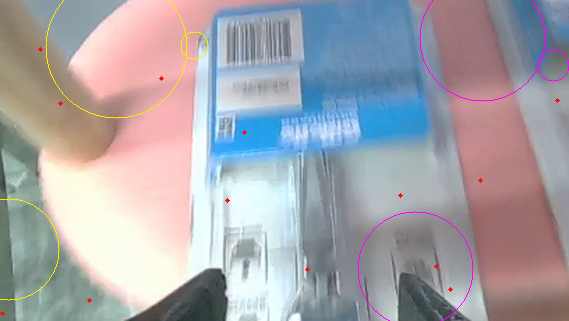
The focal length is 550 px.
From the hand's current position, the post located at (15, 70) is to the left.
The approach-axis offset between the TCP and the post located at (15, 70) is 6.7 centimeters.
